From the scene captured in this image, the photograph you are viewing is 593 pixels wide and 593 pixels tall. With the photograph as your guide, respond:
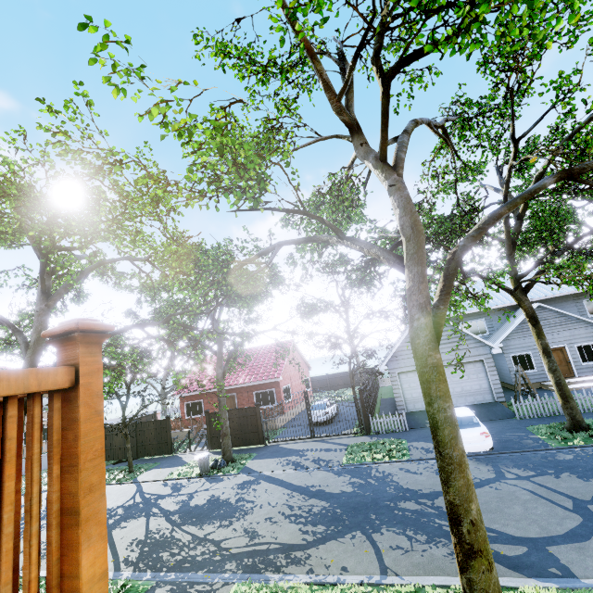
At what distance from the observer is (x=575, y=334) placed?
814 inches

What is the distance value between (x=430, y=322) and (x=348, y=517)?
7.51 meters

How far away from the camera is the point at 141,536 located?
10.3m

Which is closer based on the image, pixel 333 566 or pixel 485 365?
pixel 333 566

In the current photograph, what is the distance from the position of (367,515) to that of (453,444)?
19.9 ft

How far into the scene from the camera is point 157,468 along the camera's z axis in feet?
59.6

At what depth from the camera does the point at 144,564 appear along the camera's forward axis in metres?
8.58

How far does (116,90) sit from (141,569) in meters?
11.6

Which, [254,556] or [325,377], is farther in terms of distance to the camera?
[325,377]

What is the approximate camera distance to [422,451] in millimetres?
13406

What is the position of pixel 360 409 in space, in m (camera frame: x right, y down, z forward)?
(3.82, 6.69, 17.61)

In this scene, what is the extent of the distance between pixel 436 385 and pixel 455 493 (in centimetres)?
165

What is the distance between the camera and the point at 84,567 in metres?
0.87

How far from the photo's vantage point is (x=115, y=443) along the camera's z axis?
72.6ft

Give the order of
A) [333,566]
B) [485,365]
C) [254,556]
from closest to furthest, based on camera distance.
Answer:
[333,566] < [254,556] < [485,365]

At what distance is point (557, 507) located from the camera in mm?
7863

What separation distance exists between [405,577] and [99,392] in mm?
8468

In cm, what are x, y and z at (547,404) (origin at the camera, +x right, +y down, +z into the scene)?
(1407, 606, 1664)

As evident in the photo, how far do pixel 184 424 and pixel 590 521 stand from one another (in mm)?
24664

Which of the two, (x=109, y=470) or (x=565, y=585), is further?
(x=109, y=470)

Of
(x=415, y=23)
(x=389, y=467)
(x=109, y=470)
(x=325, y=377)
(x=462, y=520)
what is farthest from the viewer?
(x=325, y=377)

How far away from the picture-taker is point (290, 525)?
30.3 feet

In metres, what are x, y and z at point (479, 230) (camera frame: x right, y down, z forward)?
(3.38, -1.23, 5.48)
